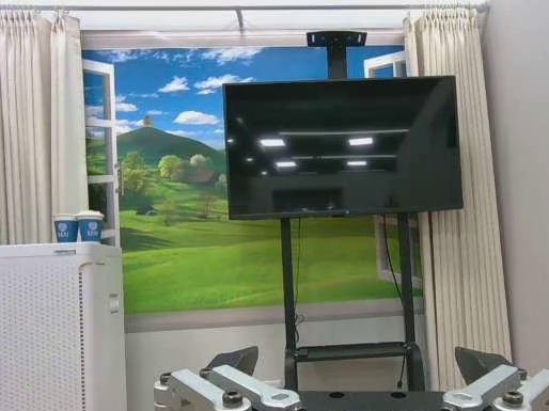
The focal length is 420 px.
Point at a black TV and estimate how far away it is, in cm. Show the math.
Position in the image: (342, 145)
Endpoints: (225, 152), (458, 142)
Span in the image = sqrt((458 - 225)^2 + (152 - 142)^2) = 233 px
Physical span ≈ 95.1 cm
Depth = focal length * physical span / span in the image = 420 * 95.1 / 233 = 171.4 cm
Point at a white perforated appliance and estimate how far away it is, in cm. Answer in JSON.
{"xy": [59, 374], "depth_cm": 138.0}
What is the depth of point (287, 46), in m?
1.961
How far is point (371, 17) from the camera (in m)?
1.967
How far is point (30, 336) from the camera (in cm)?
137.7
